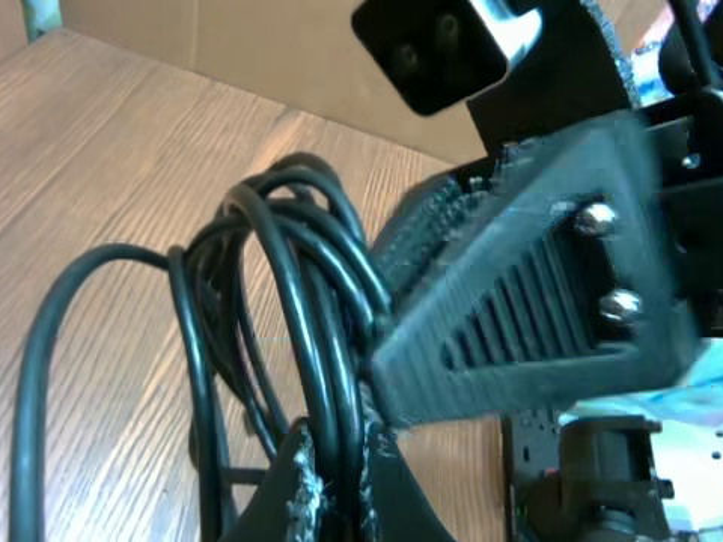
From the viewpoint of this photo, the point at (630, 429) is 369 mm away.
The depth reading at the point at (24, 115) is 611 mm.
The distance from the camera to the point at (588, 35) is 134 mm.
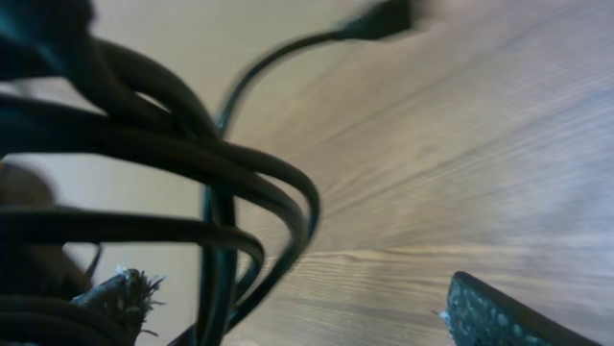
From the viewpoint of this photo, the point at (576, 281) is 239 mm away.
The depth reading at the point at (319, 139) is 605 mm.
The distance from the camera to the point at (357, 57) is 577 mm.
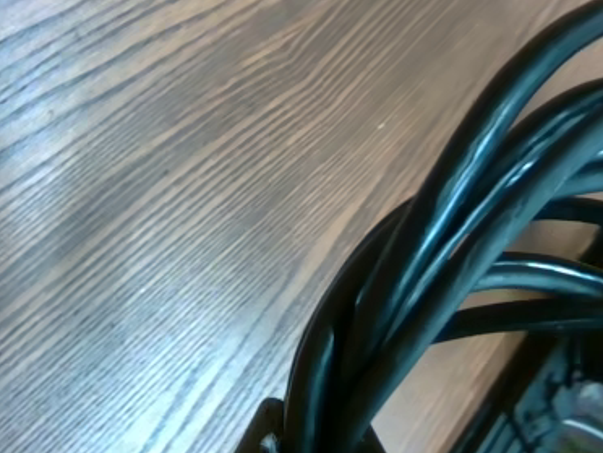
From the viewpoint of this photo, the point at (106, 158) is 218 mm away.
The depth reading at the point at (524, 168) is 73 mm.
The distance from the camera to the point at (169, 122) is 231 mm.
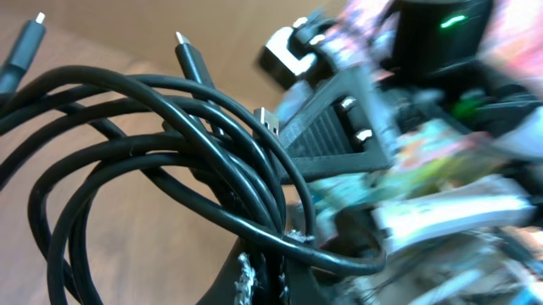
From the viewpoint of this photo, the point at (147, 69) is 698 mm away.
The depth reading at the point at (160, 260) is 379 mm.
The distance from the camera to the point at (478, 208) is 383 mm.
